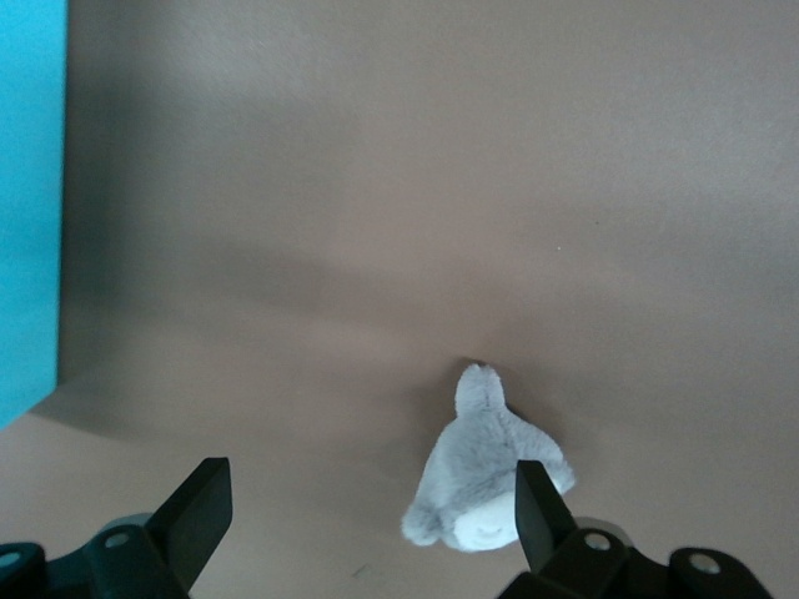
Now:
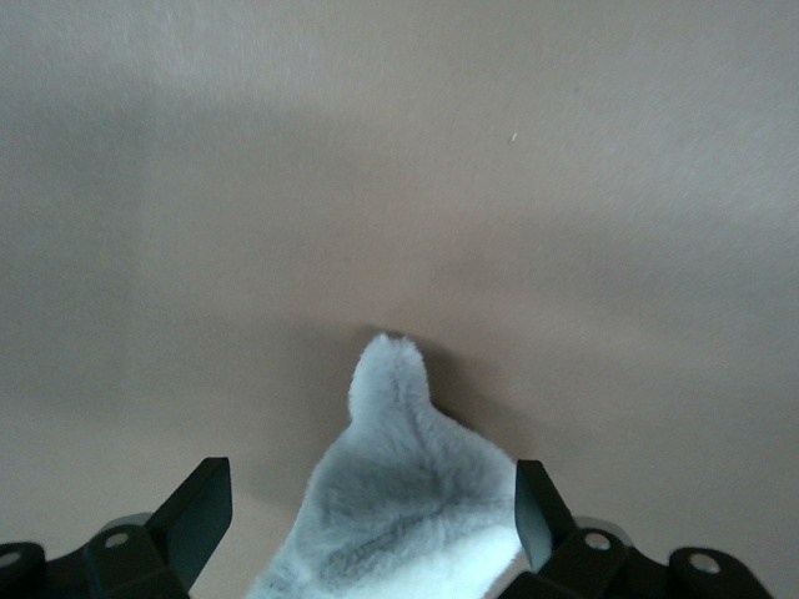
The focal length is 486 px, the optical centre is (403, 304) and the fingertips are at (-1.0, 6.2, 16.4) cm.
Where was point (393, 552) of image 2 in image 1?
[494, 489]
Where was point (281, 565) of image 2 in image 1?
[423, 499]
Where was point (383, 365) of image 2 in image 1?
[478, 384]
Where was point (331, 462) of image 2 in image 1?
[447, 442]
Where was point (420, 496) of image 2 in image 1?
[506, 460]
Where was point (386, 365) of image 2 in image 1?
[480, 384]
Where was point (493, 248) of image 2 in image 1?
[543, 312]
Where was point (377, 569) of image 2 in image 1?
[486, 498]
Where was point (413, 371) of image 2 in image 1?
[496, 387]
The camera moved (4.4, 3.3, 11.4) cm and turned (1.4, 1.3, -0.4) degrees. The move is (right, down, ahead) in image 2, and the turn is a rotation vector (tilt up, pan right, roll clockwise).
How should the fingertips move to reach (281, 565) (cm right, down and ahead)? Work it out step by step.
Same point in image 1: (423, 499)
Lens distortion: small
Corrected for the turn = (423, 499) rotated by (-1.4, -1.3, 0.4) degrees = (411, 513)
Disparity in x = 411 - 281 = 130 px
Pixels from centre = 411 - 403 = 8 px
Depth = (focal length * move right - pixels from centre * move ahead) / disparity = (486 * 4.4 - 8 * 11.4) / 130 = (2138.4 - 91.2) / 130 = 2047.2 / 130 = 15.7 cm
Right of the camera = (x - centre x) * depth / focal length = (281 - 403) * 15.7 / 486 = -3.9 cm
Down from the camera = (y - centre y) * depth / focal length = (565 - 304) * 15.7 / 486 = 8.4 cm
From the fingertips = (right, down, depth) - fingertips = (-3.9, 8.4, 15.7) - (-1.0, 6.2, 16.4) = (-2.9, 2.2, -0.7) cm
If I closed now, would that point be between the fingertips? no
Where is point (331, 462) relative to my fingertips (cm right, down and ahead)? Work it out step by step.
Same point in image 1: (447, 442)
Lens distortion: small
Corrected for the turn = (447, 442) rotated by (-1.4, -1.3, 0.4) degrees = (435, 455)
Disparity in x = 435 - 331 = 104 px
Pixels from centre = 435 - 403 = 32 px
Depth = (focal length * move right - pixels from centre * move ahead) / disparity = (486 * 4.4 - 32 * 11.4) / 104 = (2138.4 - 364.8) / 104 = 1773.6 / 104 = 17.1 cm
Right of the camera = (x - centre x) * depth / focal length = (331 - 403) * 17.1 / 486 = -2.5 cm
Down from the camera = (y - centre y) * depth / focal length = (462 - 304) * 17.1 / 486 = 5.6 cm
From the fingertips = (right, down, depth) - fingertips = (-2.5, 5.6, 17.1) - (-1.0, 6.2, 16.4) = (-1.5, -0.6, 0.7) cm
If I closed now, would that point be between the fingertips? maybe
